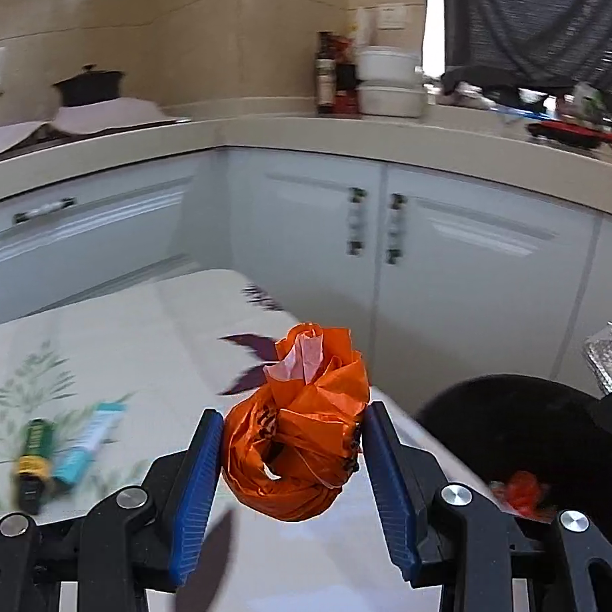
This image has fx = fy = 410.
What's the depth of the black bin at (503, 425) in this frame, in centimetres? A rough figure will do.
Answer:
About 43 cm.
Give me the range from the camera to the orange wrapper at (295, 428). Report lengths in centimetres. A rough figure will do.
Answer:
10 cm or so.
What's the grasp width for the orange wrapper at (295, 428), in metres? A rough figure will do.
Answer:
That'd be about 0.04 m.
